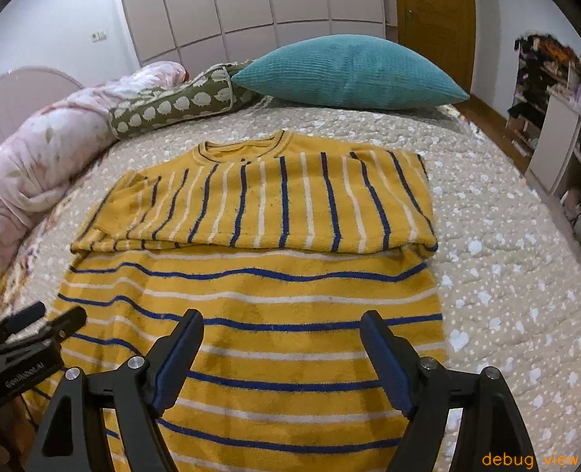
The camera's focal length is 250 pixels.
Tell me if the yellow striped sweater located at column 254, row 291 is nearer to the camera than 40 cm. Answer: yes
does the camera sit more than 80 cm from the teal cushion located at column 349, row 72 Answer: no
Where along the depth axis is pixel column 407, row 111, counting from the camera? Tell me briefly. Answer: Looks like 39.7 cm.
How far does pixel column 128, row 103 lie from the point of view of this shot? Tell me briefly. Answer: It's 46.7 cm away.
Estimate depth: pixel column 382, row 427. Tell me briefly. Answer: 10.3 cm from the camera.
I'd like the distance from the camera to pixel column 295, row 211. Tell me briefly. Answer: Around 21.6 cm.
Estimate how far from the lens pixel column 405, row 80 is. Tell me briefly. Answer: Depth: 31.9 cm.
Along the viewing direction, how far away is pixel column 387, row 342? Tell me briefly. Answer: The camera is 8.4 cm from pixel column 387, row 342.
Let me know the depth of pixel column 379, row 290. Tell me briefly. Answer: I'd estimate 16.8 cm.
